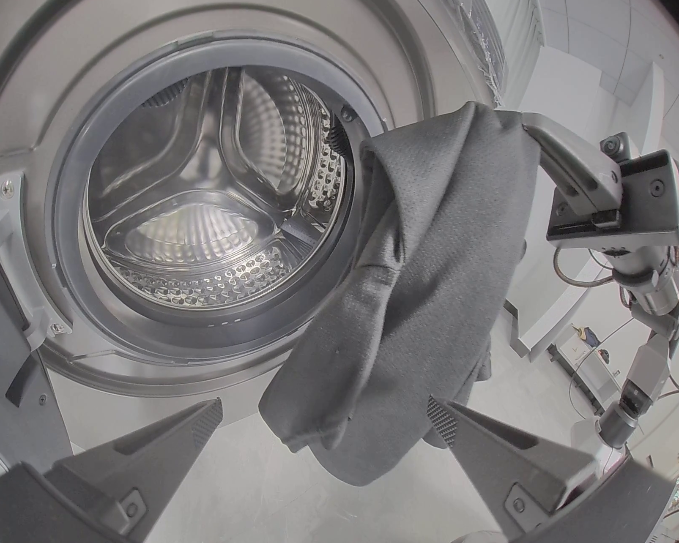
1. Of the two, the point at column 425, row 452 and the point at column 320, row 288, which one is farther back?
point at column 425, row 452
2. Give the depth of the point at column 146, row 181 relative to the camera. I need it in inches. Digits only.
11.3
3. Please report the distance between the lens and the point at column 236, row 147. I need it in inches. Digits only.
14.1
4. Tell me the distance between the point at column 308, row 244 and the point at column 146, row 181. I need it in inches. Digits only.
13.2
5. Judging by depth only, is the point at column 198, row 112 nearer to the viewer than the point at column 308, row 244? (yes/no)
yes
6. depth from camera for the point at column 297, row 214
I need it in inches. Digits only.
21.6
7. What is the Euclidean distance between the point at column 297, row 214 and the point at column 425, row 452? I need it in inches. Digits only.
31.8
8. Give the 3D distance separating the point at column 320, row 288 and the point at column 198, row 112. I need it in inches. Digits only.
14.4
